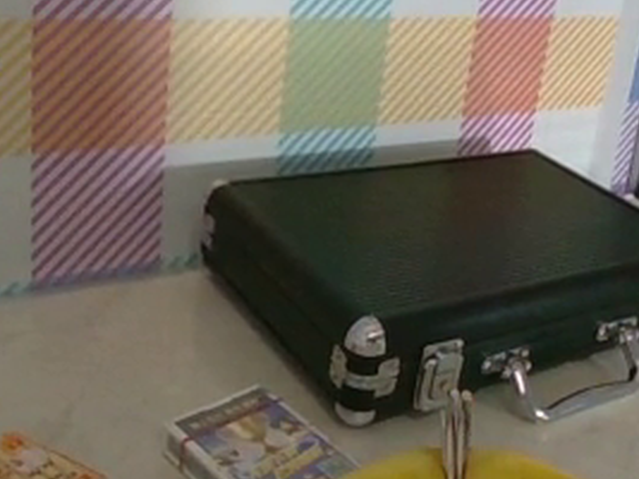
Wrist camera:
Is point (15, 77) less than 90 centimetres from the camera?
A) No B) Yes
B
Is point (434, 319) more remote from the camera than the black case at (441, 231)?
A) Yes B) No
B
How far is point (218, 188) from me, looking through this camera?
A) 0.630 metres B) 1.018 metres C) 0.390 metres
A
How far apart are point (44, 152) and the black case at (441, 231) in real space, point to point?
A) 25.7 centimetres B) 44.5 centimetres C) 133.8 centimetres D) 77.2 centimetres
A
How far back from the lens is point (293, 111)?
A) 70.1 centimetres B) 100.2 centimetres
A
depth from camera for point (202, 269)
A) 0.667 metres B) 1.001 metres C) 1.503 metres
A
